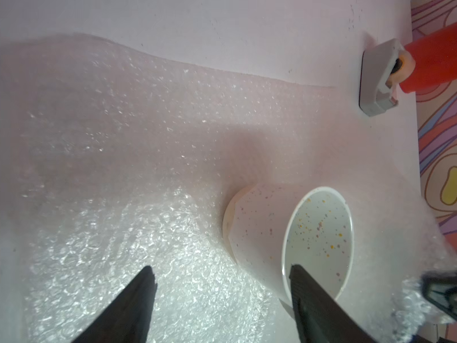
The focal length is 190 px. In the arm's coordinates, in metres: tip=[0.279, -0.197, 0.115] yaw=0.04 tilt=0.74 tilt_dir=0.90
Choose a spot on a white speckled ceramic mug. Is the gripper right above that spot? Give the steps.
White speckled ceramic mug: at (286, 224)
Spot straight below the gripper: (167, 233)
Error right in the picture: about 0.058 m
Error up in the picture: about 0.017 m
Picture right, in the arm's axes = (cos(yaw), sin(yaw)) = (cos(0.04), sin(0.04)) = (0.999, 0.040)
Picture up, in the arm's axes = (-sin(yaw), cos(yaw)) = (-0.040, 0.999)
Move = error right * picture right + error up * picture up = 0.058 * (0.999, 0.040) + 0.017 * (-0.040, 0.999) = (0.057, 0.019) m
New position = tip + move = (0.279, -0.197) + (0.057, 0.019) = (0.336, -0.178) m
Distance to move = sqrt(0.057^2 + 0.019^2) = 0.060 m
Lined up (within 0.02 m)? 0.060 >= 0.02, so no
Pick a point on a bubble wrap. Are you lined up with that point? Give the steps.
Bubble wrap: at (145, 136)
Spot straight below the gripper: (167, 233)
Error right in the picture: about -0.022 m
Error up in the picture: about 0.082 m
Picture right, in the arm's axes = (cos(yaw), sin(yaw)) = (cos(0.04), sin(0.04)) = (0.999, 0.040)
Picture up, in the arm's axes = (-sin(yaw), cos(yaw)) = (-0.040, 0.999)
Move = error right * picture right + error up * picture up = -0.022 * (0.999, 0.040) + 0.082 * (-0.040, 0.999) = (-0.025, 0.081) m
New position = tip + move = (0.279, -0.197) + (-0.025, 0.081) = (0.254, -0.116) m
Distance to move = sqrt((-0.025)^2 + 0.081^2) = 0.085 m
Lined up (within 0.02 m)? 0.085 >= 0.02, so no
